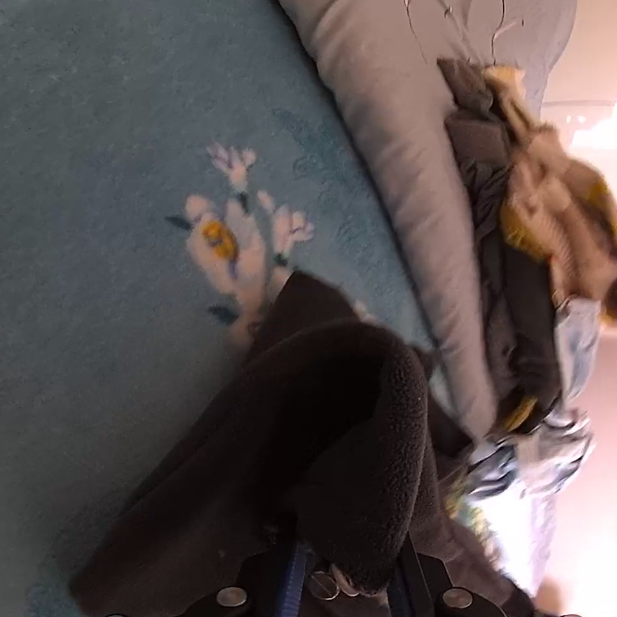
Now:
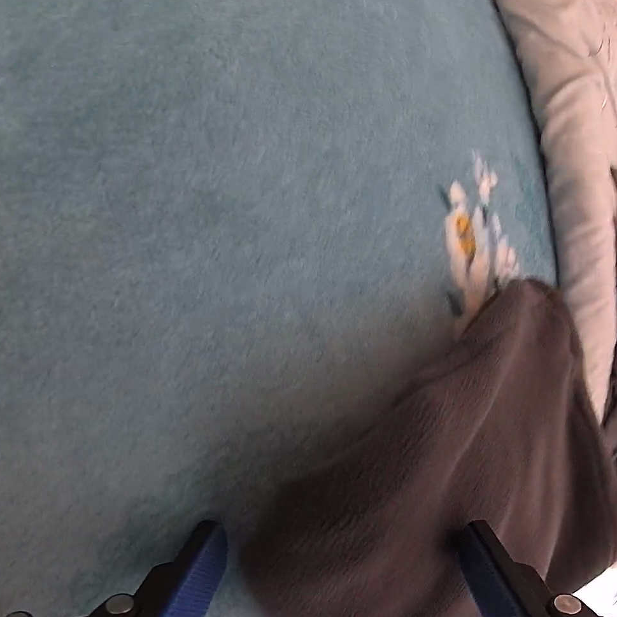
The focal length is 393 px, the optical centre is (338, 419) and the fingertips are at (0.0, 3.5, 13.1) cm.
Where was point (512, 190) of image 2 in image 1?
[283, 152]
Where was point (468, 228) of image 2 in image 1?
[221, 230]
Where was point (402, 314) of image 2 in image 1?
[161, 358]
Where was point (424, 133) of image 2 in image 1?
[134, 178]
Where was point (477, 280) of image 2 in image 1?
[249, 272]
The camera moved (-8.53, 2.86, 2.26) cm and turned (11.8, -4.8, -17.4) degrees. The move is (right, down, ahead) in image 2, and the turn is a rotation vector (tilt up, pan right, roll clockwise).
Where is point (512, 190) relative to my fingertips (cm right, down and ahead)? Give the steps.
In image 1: (283, 152)
Lens distortion: too large to triangulate
Depth: about 20.5 cm
Right of the camera: about 11.2 cm
Down from the camera: about -14.8 cm
From the fingertips = (right, down, depth) - fingertips = (11.2, -14.8, 20.5) - (0.0, 3.5, 13.1) = (11.2, -18.3, 7.4) cm
Would closing now pinch that exact spot? no
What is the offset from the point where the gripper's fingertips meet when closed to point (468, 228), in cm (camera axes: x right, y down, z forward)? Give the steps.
In image 1: (221, 230)
Lens distortion: too large to triangulate
Depth: about 17.7 cm
Right of the camera: about 6.7 cm
Down from the camera: about -9.8 cm
From the fingertips = (right, down, depth) - fingertips = (6.7, -9.8, 17.7) - (0.0, 3.5, 13.1) = (6.7, -13.3, 4.6) cm
Would closing now pinch that exact spot? no
